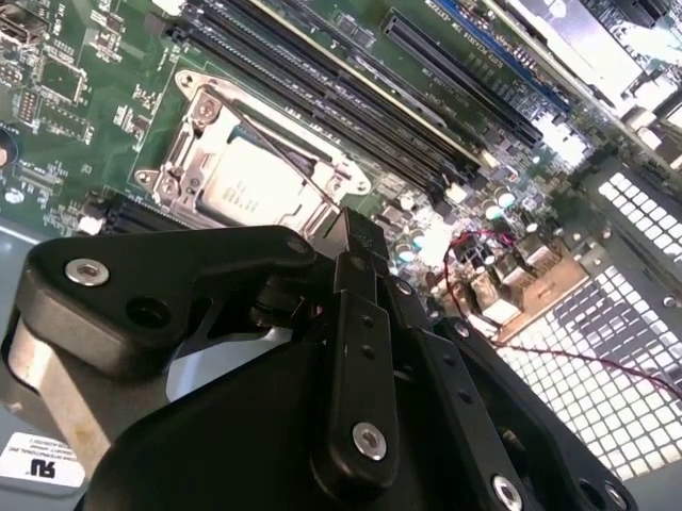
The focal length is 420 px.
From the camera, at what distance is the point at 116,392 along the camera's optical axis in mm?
66

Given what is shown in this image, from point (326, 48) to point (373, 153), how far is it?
53 mm

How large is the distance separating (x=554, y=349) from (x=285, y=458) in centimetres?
19.3

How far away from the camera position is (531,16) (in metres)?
0.11

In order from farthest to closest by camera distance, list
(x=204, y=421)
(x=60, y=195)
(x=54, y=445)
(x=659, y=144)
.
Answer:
(x=60, y=195), (x=54, y=445), (x=659, y=144), (x=204, y=421)

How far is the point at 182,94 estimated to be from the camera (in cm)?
18.6

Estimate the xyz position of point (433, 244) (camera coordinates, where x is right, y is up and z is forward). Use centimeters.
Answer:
(5.3, 0.6, 24.2)

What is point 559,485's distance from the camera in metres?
0.08

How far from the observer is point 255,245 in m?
0.10

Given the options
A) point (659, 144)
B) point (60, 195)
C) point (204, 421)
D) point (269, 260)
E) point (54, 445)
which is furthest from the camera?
point (60, 195)

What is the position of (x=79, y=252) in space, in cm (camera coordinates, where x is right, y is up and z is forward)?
(-4.5, 0.0, 7.3)

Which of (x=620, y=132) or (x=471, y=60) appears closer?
(x=620, y=132)

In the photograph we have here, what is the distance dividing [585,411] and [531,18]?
16.6 centimetres

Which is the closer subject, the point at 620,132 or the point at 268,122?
the point at 620,132

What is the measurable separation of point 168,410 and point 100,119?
17.7cm

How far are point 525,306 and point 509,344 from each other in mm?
24

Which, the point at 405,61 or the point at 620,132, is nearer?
the point at 620,132

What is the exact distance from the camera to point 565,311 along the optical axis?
219 millimetres

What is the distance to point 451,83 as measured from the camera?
18.5 cm

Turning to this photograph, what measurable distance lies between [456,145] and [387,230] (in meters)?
0.06

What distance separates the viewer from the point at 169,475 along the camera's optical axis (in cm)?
5.3

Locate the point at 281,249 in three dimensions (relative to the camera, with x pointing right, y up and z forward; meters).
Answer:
(-0.015, 0.001, 0.109)

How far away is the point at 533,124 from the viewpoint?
20.0 cm
